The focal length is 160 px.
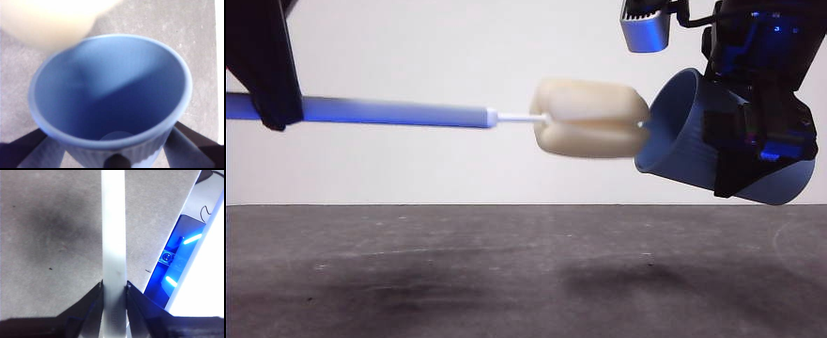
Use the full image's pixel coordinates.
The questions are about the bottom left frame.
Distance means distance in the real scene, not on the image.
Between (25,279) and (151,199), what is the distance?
0.243m

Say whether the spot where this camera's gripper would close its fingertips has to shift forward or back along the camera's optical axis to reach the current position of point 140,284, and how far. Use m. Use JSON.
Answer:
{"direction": "forward", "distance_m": 0.121}

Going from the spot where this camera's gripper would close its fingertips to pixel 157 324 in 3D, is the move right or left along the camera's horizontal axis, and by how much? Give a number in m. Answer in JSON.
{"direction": "right", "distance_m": 0.017}

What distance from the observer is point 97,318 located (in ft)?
0.344

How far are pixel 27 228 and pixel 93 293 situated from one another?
218 mm

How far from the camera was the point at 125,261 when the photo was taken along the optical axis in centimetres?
11.9

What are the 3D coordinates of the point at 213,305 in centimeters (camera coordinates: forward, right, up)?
(24.8, 15.5, -8.0)

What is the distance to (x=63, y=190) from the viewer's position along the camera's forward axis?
261 millimetres

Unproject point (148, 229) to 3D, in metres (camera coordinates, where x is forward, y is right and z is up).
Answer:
(0.254, 0.054, 0.040)

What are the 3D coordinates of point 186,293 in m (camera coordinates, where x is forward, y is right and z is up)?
(0.249, 0.111, -0.062)

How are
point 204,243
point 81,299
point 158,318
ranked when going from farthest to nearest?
point 204,243, point 81,299, point 158,318

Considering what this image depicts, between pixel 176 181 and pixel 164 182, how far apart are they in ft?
0.060

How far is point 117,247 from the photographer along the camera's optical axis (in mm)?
116

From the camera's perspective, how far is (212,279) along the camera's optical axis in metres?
0.248

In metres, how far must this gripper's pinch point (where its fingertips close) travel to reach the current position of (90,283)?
0.134

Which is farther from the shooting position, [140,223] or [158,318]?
[140,223]

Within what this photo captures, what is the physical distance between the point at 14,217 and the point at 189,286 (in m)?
0.304

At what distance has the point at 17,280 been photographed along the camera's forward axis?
26.5cm

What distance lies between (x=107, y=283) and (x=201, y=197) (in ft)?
3.712

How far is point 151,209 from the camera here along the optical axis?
0.253 metres

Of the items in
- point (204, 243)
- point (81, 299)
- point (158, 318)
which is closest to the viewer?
point (158, 318)

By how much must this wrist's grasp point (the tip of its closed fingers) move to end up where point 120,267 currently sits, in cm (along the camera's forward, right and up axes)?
(-1.7, 0.5, 1.7)

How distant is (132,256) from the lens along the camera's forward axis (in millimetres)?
255

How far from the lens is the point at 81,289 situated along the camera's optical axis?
10.20 inches

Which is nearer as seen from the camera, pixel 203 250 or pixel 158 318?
pixel 158 318

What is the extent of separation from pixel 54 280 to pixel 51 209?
117 millimetres

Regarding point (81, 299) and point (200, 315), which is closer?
point (81, 299)
